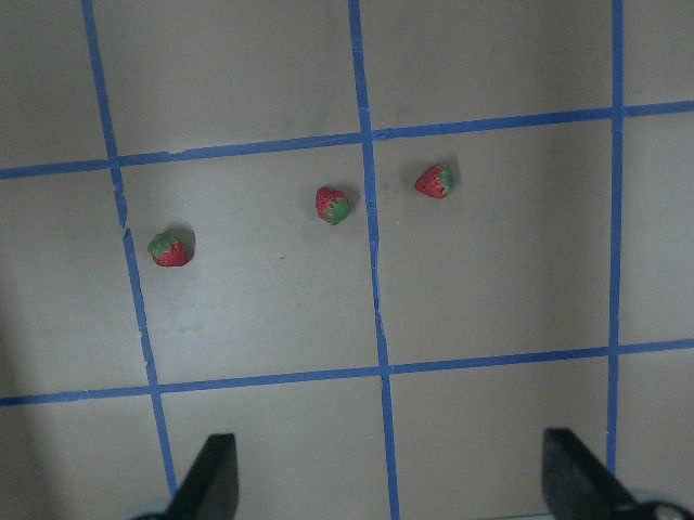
**Question:** How far into the scene is the spot at (20, 300), counting from the camera (inches)? No need to be exact. Say it as you would aloud.
**Answer:** twenty inches

**Question:** Measure how far the spot at (174, 225) and the spot at (588, 486) are from each other. Answer in inches. No need to be exact. Say it as you would aloud.
**Answer:** eighteen inches

**Question:** Is the spot at (27, 472) or is the spot at (588, 486) the farther one from the camera?
**Answer:** the spot at (27, 472)

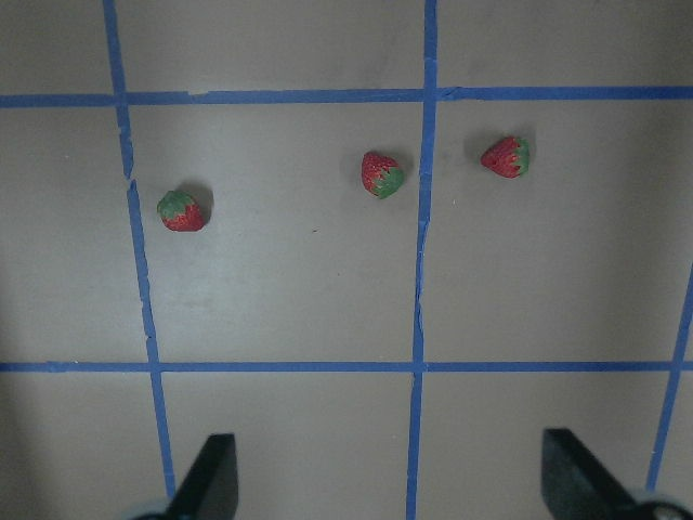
**Question:** How far into the scene is the spot at (396, 49), counting from the camera (inches)? No need to be exact. Say it as you would aloud.
**Answer:** fifteen inches

**Question:** Measure how far the spot at (136, 202) and the spot at (396, 49) are from each other. Answer in inches. No need to be exact. Say it as you would aloud.
**Answer:** ten inches

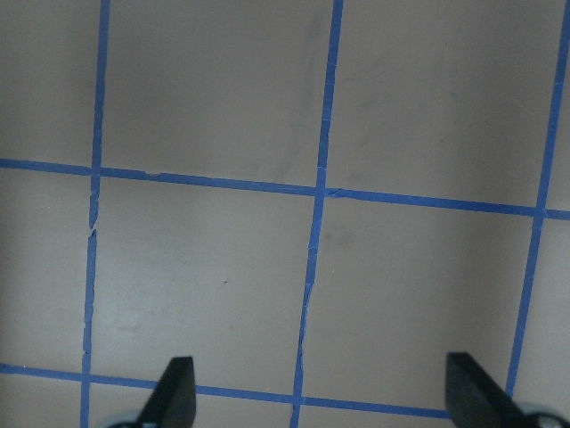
**Question:** How far into the scene is the spot at (154, 393), counting from the camera (inches)? No need to be exact. Say it as you would aloud.
**Answer:** five inches

**Question:** Measure how far the spot at (249, 239) and the spot at (154, 393) are from each other. Answer in inches. No need to be exact. Say it as you would aloud.
**Answer:** thirteen inches

